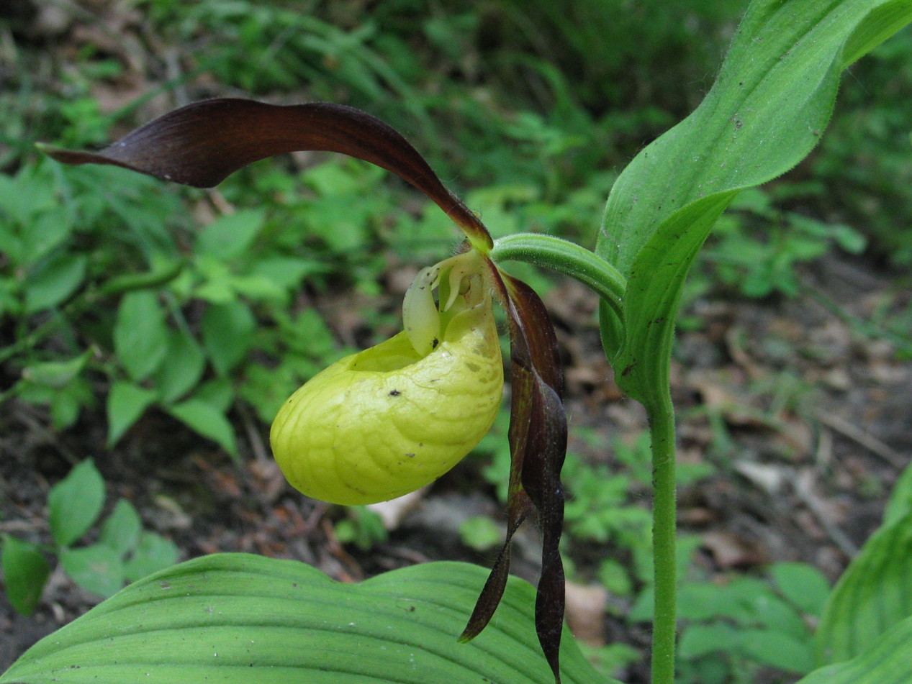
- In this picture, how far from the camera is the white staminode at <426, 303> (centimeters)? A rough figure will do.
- about 14 cm
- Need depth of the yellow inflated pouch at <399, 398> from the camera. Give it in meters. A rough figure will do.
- about 0.12 m
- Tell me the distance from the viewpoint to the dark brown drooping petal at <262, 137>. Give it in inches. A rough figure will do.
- about 5 in
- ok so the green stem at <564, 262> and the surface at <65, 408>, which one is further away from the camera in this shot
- the surface at <65, 408>
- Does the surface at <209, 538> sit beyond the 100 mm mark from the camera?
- yep
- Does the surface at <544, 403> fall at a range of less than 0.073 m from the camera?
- nope
